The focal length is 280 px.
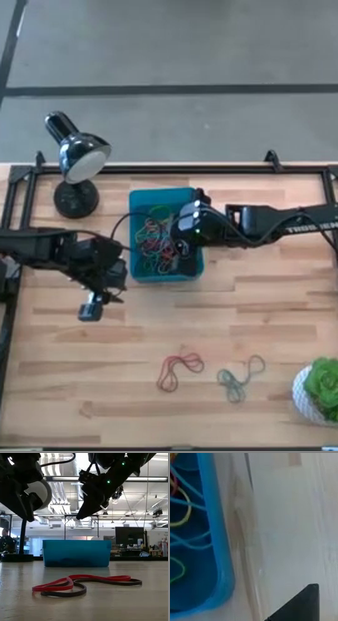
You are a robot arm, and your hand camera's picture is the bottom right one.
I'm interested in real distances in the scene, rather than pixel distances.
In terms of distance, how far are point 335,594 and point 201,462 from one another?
128 millimetres

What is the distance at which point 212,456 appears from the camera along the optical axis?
0.794 ft

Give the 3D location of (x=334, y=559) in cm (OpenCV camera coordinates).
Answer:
(6.3, 1.8, 21.0)

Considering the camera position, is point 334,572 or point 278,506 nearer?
point 334,572

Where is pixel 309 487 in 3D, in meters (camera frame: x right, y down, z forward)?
(0.046, -0.041, 0.231)

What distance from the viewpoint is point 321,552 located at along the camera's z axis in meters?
0.214

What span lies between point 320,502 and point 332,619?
3.74 inches

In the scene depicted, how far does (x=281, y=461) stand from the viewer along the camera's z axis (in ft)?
0.794

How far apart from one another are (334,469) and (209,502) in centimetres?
11.3

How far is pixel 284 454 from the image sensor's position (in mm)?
244

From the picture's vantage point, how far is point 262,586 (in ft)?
0.703

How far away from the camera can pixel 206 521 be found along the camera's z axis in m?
0.232

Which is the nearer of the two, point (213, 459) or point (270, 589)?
point (270, 589)

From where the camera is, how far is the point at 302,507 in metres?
0.227

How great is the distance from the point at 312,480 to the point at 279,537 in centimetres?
5.7

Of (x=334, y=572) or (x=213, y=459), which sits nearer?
(x=334, y=572)

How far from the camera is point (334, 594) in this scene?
202 millimetres

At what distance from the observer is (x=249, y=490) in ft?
0.784

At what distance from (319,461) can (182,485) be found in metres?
0.111

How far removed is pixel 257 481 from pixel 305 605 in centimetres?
17.2

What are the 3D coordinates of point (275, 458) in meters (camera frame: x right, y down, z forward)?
(0.019, -0.067, 0.244)
